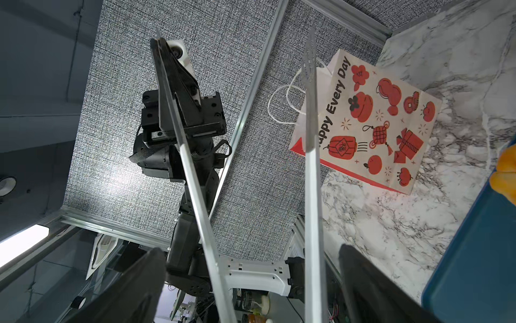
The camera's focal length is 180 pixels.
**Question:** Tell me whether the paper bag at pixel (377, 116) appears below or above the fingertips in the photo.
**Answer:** above

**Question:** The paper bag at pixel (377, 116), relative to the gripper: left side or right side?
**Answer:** right

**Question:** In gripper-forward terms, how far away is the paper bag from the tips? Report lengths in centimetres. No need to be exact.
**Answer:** around 31 centimetres

